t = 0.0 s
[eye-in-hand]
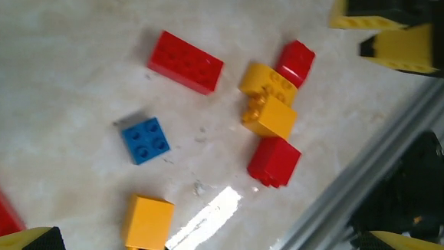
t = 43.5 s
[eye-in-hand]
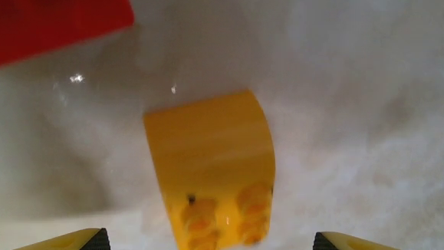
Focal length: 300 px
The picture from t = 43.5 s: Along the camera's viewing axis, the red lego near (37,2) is 3.8 cm out.
